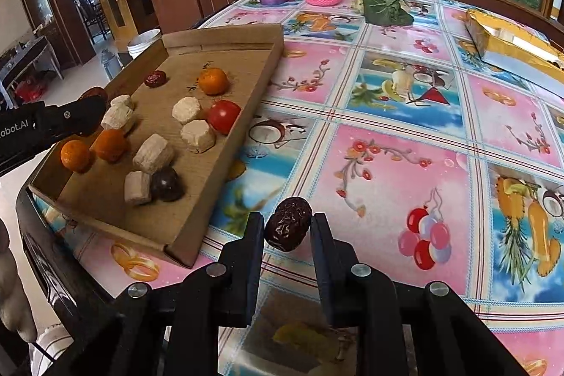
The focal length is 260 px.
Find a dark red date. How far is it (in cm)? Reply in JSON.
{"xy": [289, 229], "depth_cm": 11.2}
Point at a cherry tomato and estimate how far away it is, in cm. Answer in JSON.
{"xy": [223, 116], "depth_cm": 21.4}
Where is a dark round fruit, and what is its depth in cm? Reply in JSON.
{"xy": [166, 184], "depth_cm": 17.7}
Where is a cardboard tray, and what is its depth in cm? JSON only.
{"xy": [246, 114], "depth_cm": 21.1}
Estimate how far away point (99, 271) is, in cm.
14.9
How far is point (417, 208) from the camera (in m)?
0.17
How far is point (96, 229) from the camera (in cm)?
13.9
